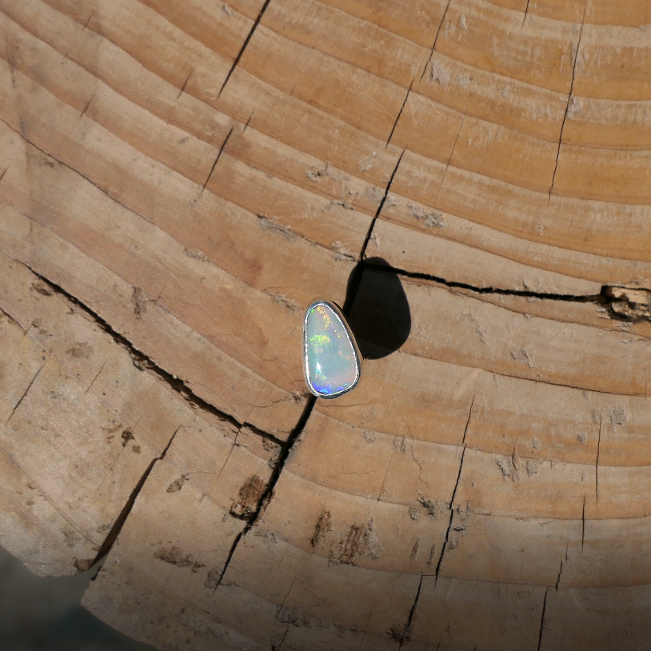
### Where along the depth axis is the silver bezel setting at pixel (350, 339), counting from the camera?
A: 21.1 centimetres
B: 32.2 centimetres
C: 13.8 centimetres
C

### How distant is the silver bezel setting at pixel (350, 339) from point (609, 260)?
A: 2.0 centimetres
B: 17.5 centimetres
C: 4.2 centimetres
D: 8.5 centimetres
C

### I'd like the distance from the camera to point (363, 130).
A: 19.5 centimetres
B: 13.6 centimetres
B

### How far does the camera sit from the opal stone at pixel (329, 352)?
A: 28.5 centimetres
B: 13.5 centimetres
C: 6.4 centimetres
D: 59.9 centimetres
B

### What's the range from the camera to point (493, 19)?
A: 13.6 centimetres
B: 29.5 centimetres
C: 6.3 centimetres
A

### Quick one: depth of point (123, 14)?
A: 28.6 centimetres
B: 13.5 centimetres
B

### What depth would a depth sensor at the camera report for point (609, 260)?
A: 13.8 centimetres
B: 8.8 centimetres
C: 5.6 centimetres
A

